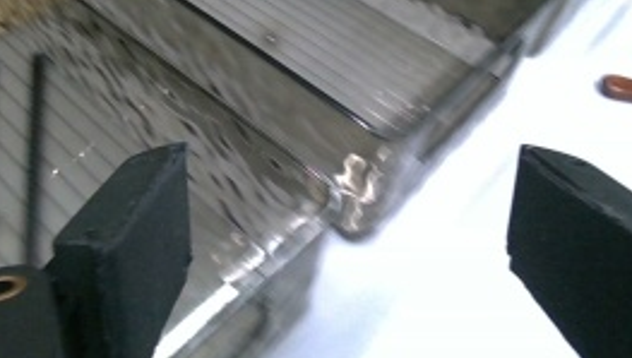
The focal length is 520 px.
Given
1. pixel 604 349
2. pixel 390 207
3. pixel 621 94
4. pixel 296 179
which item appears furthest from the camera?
pixel 621 94

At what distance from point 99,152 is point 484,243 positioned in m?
0.192

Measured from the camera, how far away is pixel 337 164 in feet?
0.685

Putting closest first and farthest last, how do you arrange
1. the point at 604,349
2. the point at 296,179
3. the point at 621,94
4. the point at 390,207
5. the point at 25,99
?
1. the point at 604,349
2. the point at 296,179
3. the point at 390,207
4. the point at 25,99
5. the point at 621,94

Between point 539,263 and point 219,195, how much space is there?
16.2cm

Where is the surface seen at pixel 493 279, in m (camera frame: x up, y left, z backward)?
(-0.045, -0.080, -0.241)

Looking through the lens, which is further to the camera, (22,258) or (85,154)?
(85,154)

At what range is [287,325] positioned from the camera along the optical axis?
0.215 m

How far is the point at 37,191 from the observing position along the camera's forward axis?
240 millimetres

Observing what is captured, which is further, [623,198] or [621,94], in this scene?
[621,94]

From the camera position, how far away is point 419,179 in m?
0.258

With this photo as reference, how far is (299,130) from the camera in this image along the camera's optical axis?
0.696 ft

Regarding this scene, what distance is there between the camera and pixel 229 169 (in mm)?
210

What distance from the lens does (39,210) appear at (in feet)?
0.769

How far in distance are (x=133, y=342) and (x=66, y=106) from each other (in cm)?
23.0

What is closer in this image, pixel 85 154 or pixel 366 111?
pixel 85 154

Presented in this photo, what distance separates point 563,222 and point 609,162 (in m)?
0.238

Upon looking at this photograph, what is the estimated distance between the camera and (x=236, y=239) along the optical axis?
0.236 meters

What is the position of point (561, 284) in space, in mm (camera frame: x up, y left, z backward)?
(-17, -40, -86)

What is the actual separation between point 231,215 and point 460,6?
0.636ft

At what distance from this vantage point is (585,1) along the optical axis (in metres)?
0.369

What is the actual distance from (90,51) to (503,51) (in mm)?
188

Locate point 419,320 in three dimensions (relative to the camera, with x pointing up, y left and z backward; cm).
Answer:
(-6.0, -4.4, -22.6)
